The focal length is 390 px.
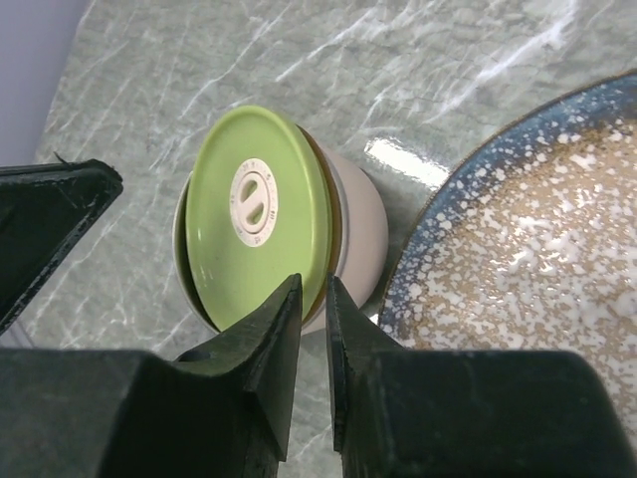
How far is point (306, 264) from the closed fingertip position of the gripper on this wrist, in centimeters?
1.3

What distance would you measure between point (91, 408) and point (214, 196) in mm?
191

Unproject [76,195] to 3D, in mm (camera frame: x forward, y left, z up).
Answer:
(151, 97, 16)

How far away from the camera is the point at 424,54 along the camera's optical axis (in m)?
0.23

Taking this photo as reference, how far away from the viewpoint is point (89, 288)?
0.39m

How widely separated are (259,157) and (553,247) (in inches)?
5.70

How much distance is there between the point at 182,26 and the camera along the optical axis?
0.34 m

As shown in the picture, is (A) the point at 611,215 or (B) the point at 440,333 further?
(B) the point at 440,333

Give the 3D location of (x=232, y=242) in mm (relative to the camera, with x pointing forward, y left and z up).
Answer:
(204, 49, -3)

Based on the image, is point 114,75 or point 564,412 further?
point 114,75

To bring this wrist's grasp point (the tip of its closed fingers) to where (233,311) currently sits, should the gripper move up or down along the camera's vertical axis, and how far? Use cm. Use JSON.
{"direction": "down", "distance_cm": 2.0}

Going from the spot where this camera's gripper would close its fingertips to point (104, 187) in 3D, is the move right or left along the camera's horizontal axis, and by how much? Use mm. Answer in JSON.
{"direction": "left", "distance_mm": 83}

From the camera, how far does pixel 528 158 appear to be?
0.609 feet

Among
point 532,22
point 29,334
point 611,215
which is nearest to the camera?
point 611,215

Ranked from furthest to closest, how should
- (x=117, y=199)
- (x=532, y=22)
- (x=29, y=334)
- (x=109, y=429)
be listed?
(x=29, y=334)
(x=117, y=199)
(x=532, y=22)
(x=109, y=429)

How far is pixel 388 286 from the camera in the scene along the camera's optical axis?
0.679 feet

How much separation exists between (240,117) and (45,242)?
99 millimetres

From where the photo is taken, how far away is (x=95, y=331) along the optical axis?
378 millimetres

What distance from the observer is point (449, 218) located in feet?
0.66

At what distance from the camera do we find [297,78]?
276 mm

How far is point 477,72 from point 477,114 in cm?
2.4

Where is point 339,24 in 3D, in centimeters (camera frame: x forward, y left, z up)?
(26.1, -1.0, 14.3)

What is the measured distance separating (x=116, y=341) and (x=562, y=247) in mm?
364

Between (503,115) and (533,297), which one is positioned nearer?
(533,297)

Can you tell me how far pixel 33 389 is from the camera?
32 millimetres

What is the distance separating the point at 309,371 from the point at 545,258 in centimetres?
15.6

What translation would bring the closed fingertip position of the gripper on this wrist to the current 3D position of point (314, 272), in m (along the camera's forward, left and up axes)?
(0.009, -0.001, 0.004)
